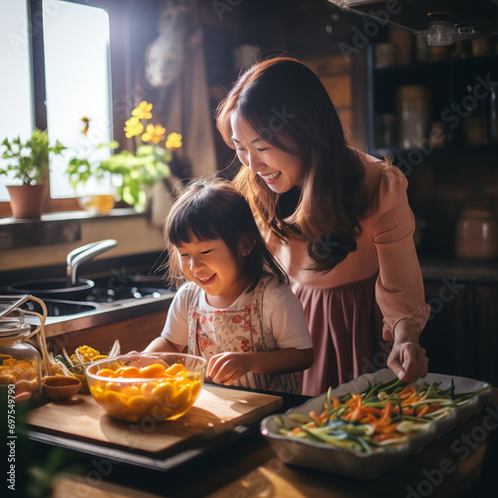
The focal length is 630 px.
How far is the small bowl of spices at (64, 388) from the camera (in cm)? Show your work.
Endpoints: (42, 386), (81, 386)
True size ~ 7.2 cm
Size in pixels = 81 - 42 = 39 px
Depth = focal length * true size / size in pixels = 630 * 7.2 / 39 = 116.3 cm
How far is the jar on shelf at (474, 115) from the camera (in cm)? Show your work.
Endpoints: (475, 84), (475, 145)
True size ~ 29.6 cm
Size in pixels = 145 - 84 = 61 px
Depth = focal length * true size / size in pixels = 630 * 29.6 / 61 = 305.7 cm
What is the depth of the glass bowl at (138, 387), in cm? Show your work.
Endpoints: (87, 381), (205, 375)
True size ~ 19.3 cm
Size in pixels = sqrt((205 - 87)**2 + (381 - 375)**2) = 118 px
Depth = focal length * true size / size in pixels = 630 * 19.3 / 118 = 103.0 cm
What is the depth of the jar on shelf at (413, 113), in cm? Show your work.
Endpoints: (412, 84), (415, 147)
True size ~ 31.8 cm
Size in pixels = sqrt((415 - 412)**2 + (147 - 84)**2) = 63 px
Depth = focal length * true size / size in pixels = 630 * 31.8 / 63 = 318.0 cm
